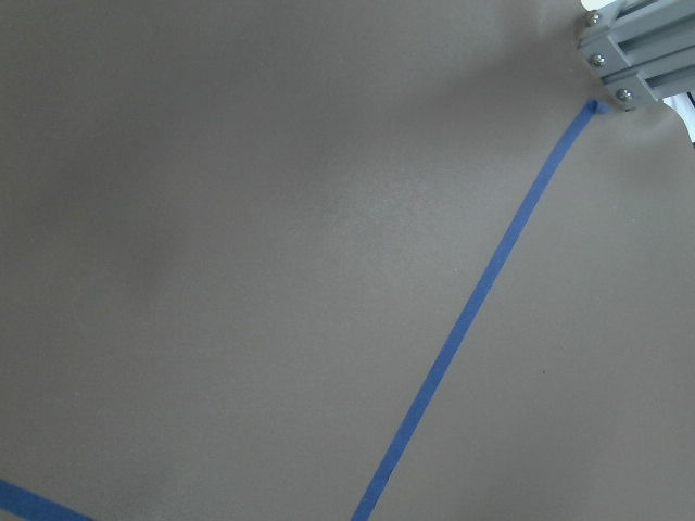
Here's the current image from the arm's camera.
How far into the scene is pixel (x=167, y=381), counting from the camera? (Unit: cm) ~23.0cm.
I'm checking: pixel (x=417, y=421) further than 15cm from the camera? Yes.
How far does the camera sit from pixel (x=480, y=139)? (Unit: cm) ~30.1cm.
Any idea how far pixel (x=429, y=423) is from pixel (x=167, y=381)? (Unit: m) ~0.147m.
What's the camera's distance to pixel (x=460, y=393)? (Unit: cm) ~29.9cm.
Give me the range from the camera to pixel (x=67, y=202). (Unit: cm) ~21.2cm.
